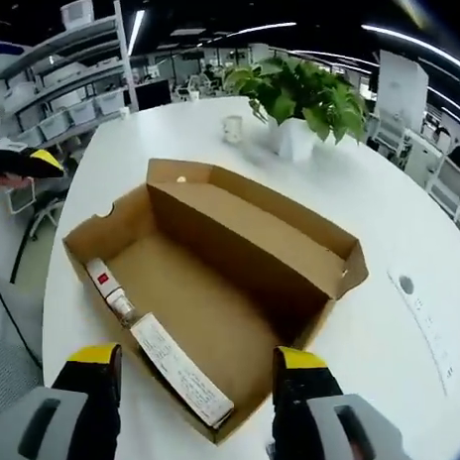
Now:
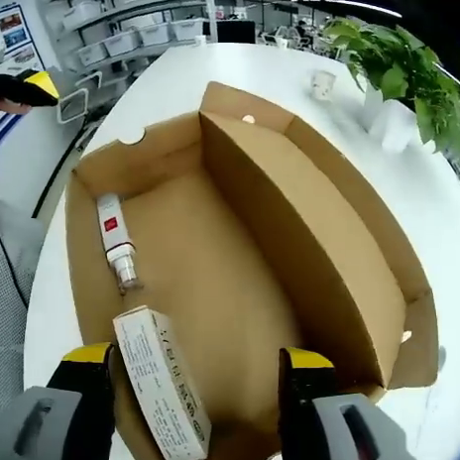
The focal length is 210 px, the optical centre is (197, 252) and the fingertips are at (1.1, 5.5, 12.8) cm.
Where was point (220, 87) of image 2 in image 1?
[157, 162]
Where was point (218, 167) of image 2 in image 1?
[169, 225]
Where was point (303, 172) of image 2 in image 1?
[233, 206]
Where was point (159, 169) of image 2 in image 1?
[127, 234]
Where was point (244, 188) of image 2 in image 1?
[191, 230]
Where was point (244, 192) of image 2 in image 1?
[192, 233]
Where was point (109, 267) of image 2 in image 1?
[110, 308]
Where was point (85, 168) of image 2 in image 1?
[73, 239]
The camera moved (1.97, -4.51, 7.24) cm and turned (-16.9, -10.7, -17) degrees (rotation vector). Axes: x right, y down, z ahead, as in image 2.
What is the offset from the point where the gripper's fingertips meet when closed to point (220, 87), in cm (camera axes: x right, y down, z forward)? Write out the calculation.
Same point in image 1: (157, 162)
Lens distortion: too large to triangulate
Depth by eye ≈ 17.4 cm
Right of the camera ≈ 2.5 cm
Down from the camera ≈ -17.7 cm
From the fingertips = (right, down, depth) − fingertips = (2.5, -17.7, 17.4) − (1.1, 5.5, 12.8) = (1.4, -23.2, 4.6) cm
Between the fingers? no
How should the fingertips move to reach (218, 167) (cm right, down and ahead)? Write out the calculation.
Same point in image 1: (169, 225)
Lens distortion: too large to triangulate
Depth by eye ≈ 21.6 cm
Right of the camera ≈ 2.4 cm
Down from the camera ≈ -9.3 cm
From the fingertips = (right, down, depth) − fingertips = (2.4, -9.3, 21.6) − (1.1, 5.5, 12.8) = (1.3, -14.8, 8.8) cm
Between the fingers? no
